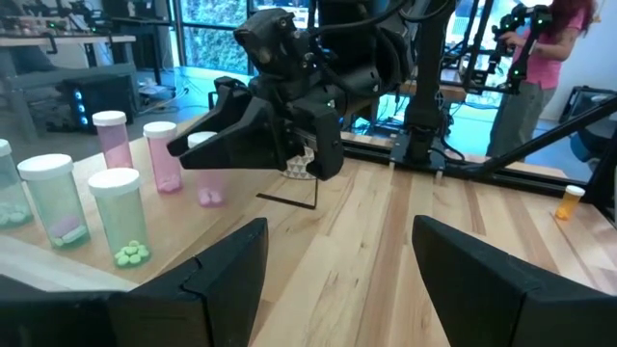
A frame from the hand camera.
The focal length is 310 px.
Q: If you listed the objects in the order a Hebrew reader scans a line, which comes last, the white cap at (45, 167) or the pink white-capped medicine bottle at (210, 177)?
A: the white cap
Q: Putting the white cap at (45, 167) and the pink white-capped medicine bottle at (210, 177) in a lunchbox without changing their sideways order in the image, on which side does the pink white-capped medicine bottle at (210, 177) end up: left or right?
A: right
